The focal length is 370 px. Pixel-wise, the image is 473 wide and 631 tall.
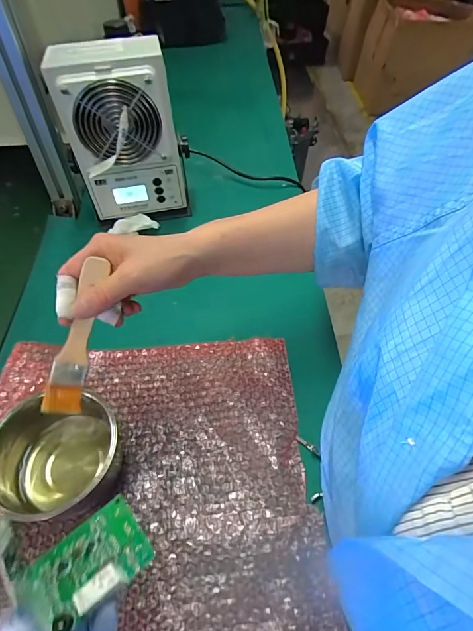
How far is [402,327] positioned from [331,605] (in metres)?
0.285

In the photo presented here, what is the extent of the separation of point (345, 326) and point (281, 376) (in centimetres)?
111.6

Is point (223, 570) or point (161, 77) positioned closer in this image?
point (223, 570)

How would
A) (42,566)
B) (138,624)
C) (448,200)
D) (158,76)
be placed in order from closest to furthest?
(448,200), (42,566), (138,624), (158,76)

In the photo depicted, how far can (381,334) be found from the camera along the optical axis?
0.220 metres

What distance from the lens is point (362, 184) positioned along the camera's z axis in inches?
12.21

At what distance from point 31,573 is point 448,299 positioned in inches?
12.93

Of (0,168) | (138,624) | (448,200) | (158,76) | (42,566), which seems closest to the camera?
(448,200)

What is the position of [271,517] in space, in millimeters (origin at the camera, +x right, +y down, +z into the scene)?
(35, 203, 372)

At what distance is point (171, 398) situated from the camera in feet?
1.496

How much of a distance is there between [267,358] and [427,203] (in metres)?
0.283

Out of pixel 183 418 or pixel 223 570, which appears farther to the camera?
pixel 183 418

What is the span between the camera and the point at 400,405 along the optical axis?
0.195 meters

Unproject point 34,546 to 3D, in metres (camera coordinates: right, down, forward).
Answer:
(-0.198, 0.226, 0.364)

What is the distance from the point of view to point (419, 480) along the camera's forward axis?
0.167 meters

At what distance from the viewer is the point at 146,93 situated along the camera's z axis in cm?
49.3

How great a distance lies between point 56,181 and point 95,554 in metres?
0.579

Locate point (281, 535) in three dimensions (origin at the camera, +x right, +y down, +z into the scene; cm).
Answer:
(4.4, 21.5, 36.3)

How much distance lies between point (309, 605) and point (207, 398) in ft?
0.726

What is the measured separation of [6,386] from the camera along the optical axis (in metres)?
0.433

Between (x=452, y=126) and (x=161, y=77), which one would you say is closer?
(x=452, y=126)

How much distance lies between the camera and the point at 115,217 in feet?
2.123

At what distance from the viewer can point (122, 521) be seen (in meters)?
0.286
